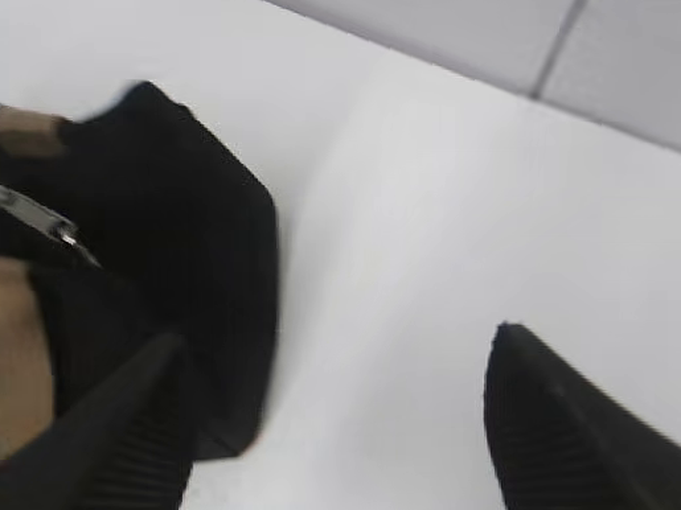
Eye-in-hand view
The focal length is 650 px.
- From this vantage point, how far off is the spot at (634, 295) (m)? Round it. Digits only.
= 0.38
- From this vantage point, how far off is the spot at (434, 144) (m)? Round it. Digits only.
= 0.42
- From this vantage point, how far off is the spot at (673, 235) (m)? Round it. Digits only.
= 0.39
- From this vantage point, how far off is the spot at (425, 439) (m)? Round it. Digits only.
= 0.36
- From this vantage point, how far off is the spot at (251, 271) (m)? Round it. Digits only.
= 0.31
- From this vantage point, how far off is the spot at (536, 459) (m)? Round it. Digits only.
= 0.10
